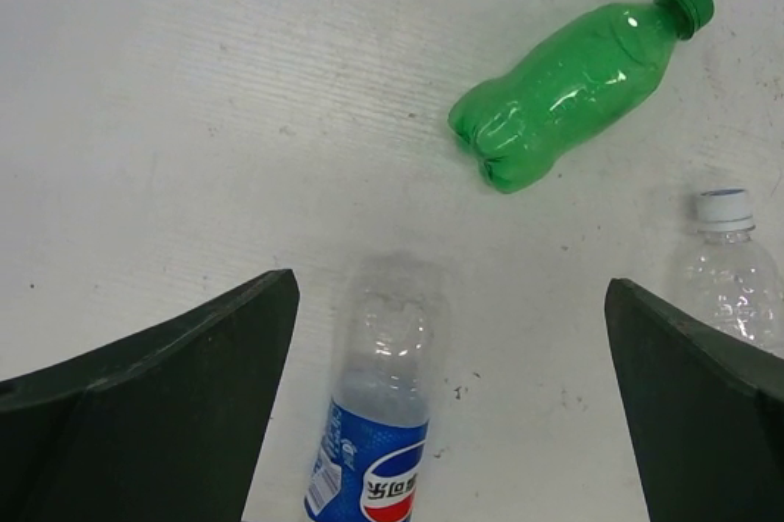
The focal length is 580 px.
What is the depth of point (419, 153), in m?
0.343
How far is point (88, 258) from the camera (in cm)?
32.1
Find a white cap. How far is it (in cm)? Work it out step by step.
Position in the image: (724, 211)
Opposite edges: (698, 214), (750, 207)
Size in the image = √((750 − 698)² + (214 − 207)²) = 52 px
Real size ≈ 2.9 cm
Depth = focal length × real size ÷ size in the image = 580 × 2.9 ÷ 52 = 32.3 cm
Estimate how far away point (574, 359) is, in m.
0.375
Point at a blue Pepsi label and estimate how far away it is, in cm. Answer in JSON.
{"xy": [361, 493], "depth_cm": 30.8}
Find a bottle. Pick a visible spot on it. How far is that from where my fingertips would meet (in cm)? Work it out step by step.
Where the fingertips would meet: pixel (448, 288), depth ≈ 14.9 cm
Bottle: pixel (599, 66), depth ≈ 29.6 cm
Forward = object depth − fingertip depth = 29.6 − 14.9 = 14.7 cm
Right of the fingertips ≈ 7.3 cm
Down from the fingertips ≈ -9.6 cm
Straight-line distance = √(forward² + right² + down²) = √(14.7² + 7.3² + (-9.6)²) = 19.0 cm
